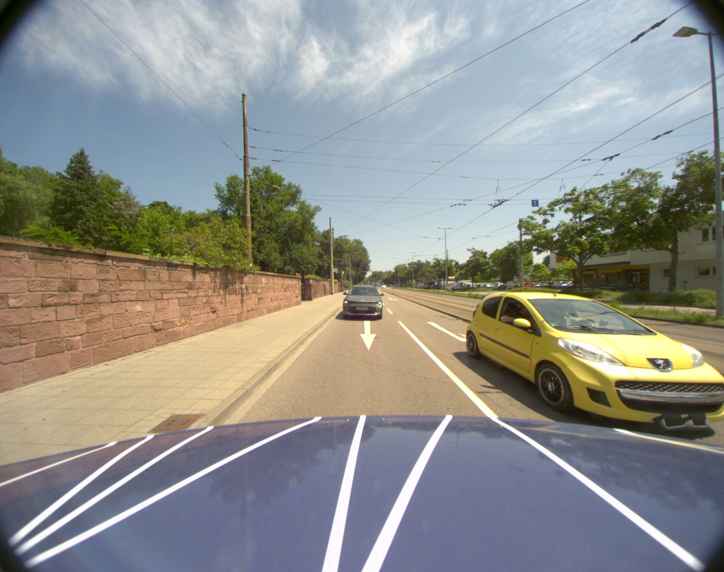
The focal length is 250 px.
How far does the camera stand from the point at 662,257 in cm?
2451

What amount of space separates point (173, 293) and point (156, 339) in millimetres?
1118

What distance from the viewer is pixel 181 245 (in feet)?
29.0

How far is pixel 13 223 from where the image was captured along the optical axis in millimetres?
22636

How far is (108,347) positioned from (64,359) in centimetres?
65

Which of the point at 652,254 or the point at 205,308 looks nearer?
the point at 205,308

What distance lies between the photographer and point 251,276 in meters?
9.45

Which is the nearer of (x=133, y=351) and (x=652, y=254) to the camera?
(x=133, y=351)

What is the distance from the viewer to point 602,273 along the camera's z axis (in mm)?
33156

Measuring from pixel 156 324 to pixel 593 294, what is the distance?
105ft

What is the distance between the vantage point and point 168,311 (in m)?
5.97

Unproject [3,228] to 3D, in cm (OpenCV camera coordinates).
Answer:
(-2963, -493, 2095)

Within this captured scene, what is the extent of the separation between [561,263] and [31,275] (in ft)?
158

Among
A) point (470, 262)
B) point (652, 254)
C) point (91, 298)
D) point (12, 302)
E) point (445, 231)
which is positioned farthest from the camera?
point (470, 262)

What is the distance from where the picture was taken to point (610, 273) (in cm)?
3646

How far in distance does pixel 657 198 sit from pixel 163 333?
32532mm

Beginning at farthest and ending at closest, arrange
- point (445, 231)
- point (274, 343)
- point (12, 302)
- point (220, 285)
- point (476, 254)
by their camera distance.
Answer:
point (476, 254), point (445, 231), point (220, 285), point (274, 343), point (12, 302)

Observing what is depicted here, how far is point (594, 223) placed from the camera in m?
27.4

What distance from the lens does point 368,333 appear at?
29.0ft

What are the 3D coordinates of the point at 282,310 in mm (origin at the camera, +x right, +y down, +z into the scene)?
(-4432, 1175, 13960)

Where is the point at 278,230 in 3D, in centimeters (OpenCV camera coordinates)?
(-1200, -823, 3606)

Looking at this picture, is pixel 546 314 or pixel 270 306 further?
pixel 270 306

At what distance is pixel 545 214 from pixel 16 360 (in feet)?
113
